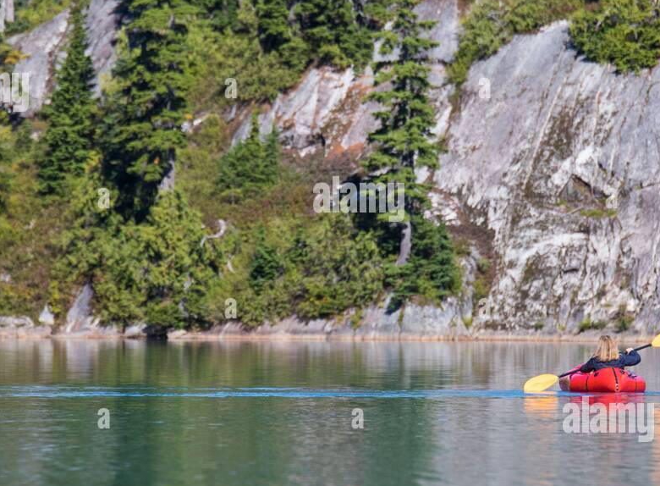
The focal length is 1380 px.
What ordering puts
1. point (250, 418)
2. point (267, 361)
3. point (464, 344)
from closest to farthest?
point (250, 418), point (267, 361), point (464, 344)

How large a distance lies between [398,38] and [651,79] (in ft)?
47.5

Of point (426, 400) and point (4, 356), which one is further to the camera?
point (4, 356)

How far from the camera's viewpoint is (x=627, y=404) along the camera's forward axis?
4006 centimetres

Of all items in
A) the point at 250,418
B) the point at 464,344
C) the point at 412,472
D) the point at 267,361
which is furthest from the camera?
the point at 464,344

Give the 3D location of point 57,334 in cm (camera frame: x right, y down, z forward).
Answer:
(-1515, 505, 7722)

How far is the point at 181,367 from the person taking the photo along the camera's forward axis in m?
53.3

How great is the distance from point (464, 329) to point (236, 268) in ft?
42.6

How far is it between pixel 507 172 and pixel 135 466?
51.9 m

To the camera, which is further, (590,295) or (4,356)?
(590,295)

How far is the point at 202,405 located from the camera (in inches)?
1540

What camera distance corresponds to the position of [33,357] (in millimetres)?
59165

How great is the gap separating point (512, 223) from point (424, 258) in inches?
232

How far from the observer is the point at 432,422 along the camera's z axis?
116 feet

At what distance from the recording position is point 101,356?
60202mm

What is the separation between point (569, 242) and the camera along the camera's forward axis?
73.7 metres

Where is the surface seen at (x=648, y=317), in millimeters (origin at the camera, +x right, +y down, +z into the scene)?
(16312, 3835, 70563)

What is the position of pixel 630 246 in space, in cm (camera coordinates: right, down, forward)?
(1592, 20, 7294)

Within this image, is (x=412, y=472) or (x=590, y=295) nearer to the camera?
(x=412, y=472)

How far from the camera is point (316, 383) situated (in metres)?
45.3

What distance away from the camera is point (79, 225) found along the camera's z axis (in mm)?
79876

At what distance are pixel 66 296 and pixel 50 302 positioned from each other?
942 millimetres

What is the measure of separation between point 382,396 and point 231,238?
37.1m
